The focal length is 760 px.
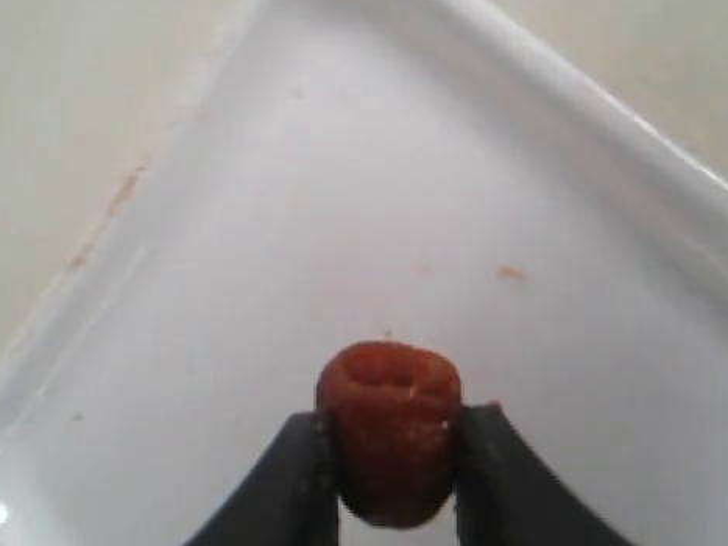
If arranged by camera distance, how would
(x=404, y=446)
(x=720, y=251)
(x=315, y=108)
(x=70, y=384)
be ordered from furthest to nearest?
(x=70, y=384) → (x=315, y=108) → (x=720, y=251) → (x=404, y=446)

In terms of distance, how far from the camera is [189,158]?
0.639 ft

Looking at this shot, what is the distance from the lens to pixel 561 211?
0.17 metres

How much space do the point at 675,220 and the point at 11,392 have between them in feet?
0.57

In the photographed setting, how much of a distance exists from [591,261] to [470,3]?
0.06 m

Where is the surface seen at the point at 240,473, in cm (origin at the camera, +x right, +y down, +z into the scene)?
(-3.1, 5.1, 19.6)

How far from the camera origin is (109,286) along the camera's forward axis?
0.20m

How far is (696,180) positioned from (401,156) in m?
0.06

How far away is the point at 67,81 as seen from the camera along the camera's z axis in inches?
8.35

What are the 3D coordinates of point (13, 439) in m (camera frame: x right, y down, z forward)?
(-0.097, 0.046, 0.217)

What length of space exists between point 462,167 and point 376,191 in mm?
21

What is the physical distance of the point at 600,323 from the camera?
6.57 inches

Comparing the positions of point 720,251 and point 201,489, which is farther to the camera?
point 201,489

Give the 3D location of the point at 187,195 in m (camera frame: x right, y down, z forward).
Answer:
(-0.045, -0.020, 0.198)

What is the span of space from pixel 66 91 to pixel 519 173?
0.13m

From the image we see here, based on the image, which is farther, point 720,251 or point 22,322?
point 22,322

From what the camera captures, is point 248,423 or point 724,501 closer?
point 724,501

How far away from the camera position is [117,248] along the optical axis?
201 mm

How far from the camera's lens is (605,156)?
0.535 ft

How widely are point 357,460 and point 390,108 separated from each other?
0.314 ft

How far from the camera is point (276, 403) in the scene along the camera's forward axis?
0.19 metres

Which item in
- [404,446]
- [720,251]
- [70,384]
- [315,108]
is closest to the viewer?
[404,446]

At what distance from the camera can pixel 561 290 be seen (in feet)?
0.56
